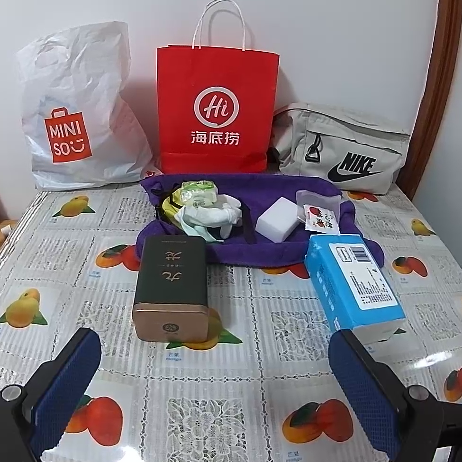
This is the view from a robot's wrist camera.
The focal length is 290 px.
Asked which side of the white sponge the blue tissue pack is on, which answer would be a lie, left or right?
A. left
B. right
A.
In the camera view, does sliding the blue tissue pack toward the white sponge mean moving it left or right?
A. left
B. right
A.
